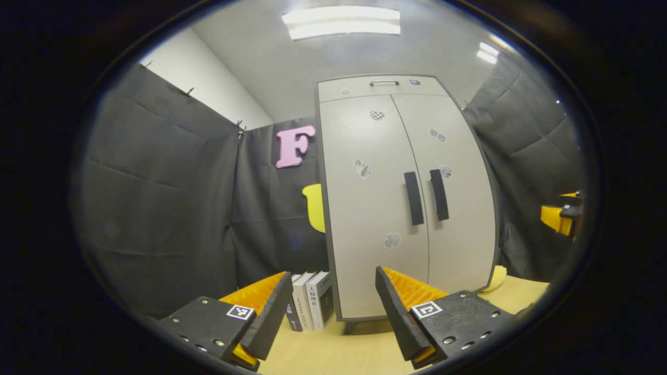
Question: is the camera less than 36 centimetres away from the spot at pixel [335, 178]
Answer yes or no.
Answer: No.

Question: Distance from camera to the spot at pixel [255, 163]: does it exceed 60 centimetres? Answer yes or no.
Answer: Yes.

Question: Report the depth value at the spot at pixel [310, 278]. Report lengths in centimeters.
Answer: About 53.4 centimetres.

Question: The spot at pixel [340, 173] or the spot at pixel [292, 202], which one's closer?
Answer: The spot at pixel [340, 173].

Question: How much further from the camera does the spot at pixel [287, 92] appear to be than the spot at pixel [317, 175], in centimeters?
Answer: About 103.8 centimetres.

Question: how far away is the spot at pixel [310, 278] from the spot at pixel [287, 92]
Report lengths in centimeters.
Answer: About 253.4 centimetres.

